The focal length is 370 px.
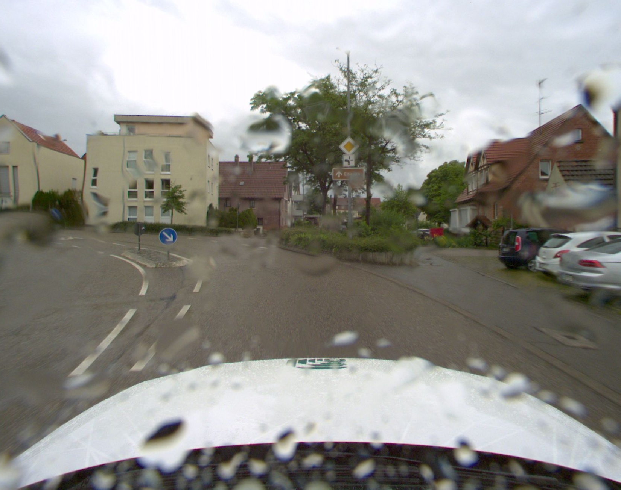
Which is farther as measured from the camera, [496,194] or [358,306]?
[496,194]

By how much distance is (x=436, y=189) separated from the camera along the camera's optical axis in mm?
52818

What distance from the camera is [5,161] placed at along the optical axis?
117 ft

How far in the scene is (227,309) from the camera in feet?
21.3

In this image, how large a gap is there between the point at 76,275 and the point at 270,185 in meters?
41.7

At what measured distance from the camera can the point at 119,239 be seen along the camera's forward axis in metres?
12.3

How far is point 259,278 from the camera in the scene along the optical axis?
9.72 m

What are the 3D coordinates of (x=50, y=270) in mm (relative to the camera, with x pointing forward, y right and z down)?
(11889, -8408, 788)

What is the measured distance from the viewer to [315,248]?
1586 centimetres

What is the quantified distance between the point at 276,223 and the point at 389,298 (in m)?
43.8

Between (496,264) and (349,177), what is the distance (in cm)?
749

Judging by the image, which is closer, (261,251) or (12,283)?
(12,283)

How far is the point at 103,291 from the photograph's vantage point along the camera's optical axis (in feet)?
27.1

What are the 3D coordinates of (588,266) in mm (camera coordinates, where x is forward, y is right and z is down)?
(7723, 5846, 437)

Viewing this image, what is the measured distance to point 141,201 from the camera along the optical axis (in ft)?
122

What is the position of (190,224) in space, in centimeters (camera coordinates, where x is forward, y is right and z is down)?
(3247, -1071, -183)

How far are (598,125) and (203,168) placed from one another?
110 feet

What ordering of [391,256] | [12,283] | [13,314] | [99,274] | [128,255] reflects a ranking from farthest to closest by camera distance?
[128,255] → [391,256] → [99,274] → [12,283] → [13,314]

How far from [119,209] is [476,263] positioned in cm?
3413

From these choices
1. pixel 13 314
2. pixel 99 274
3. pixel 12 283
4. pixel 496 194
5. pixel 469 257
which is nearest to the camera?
pixel 13 314

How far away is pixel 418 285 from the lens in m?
8.45

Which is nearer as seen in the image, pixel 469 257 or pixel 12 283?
pixel 12 283

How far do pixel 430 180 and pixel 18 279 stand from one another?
5558cm
